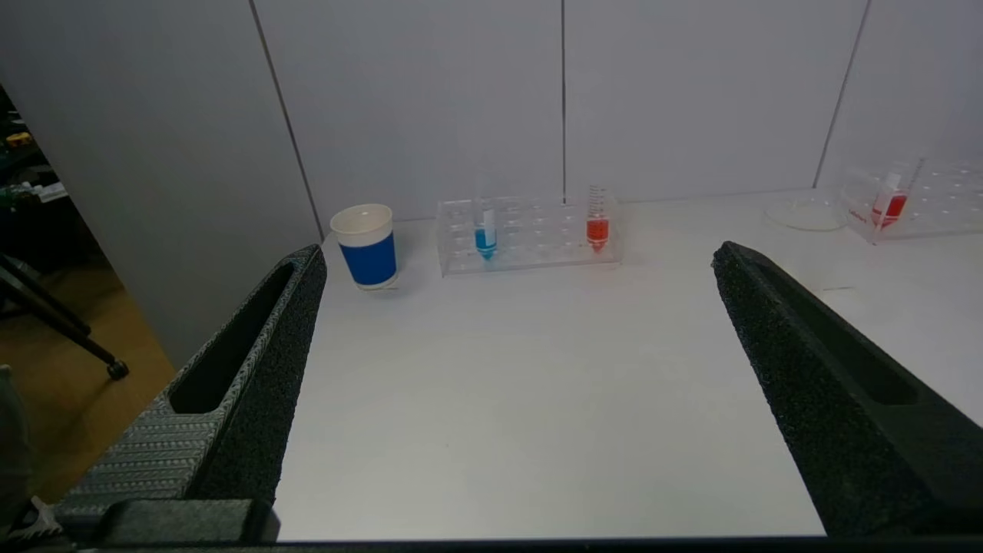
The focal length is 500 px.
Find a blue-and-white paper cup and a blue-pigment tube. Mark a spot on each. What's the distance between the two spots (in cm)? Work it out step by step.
Blue-and-white paper cup: pixel (367, 245), depth ~ 60.1 cm
Blue-pigment tube: pixel (486, 236), depth ~ 64.0 cm
Offset across the image ~ 14.5 cm
Depth offset = 64.0 - 60.1 = 3.9 cm
Distance = sqrt(offset across the image**2 + depth offset**2) = sqrt(14.5**2 + 3.9**2) = 15.0 cm
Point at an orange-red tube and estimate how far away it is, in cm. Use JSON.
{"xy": [597, 223], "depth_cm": 65.5}
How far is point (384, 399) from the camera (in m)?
0.49
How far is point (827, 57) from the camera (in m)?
0.67
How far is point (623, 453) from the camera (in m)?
0.41
